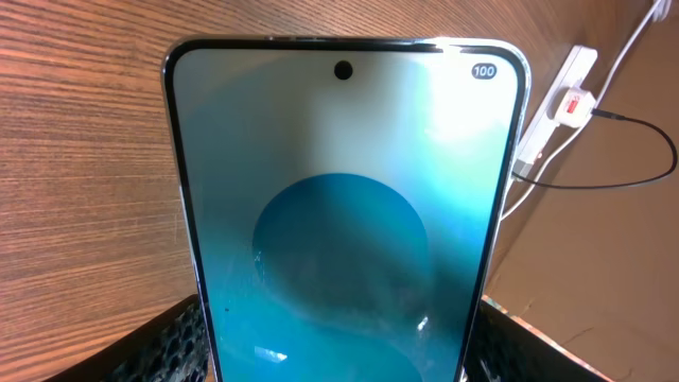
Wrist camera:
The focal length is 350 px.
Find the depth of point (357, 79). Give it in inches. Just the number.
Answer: 2.5
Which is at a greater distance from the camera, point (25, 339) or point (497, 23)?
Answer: point (497, 23)
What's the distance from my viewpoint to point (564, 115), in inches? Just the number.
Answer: 18.6
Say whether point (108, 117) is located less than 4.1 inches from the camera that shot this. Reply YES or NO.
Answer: NO
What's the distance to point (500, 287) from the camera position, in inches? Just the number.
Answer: 36.7
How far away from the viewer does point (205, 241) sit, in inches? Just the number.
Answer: 3.0
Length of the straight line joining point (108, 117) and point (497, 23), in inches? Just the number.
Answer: 12.4
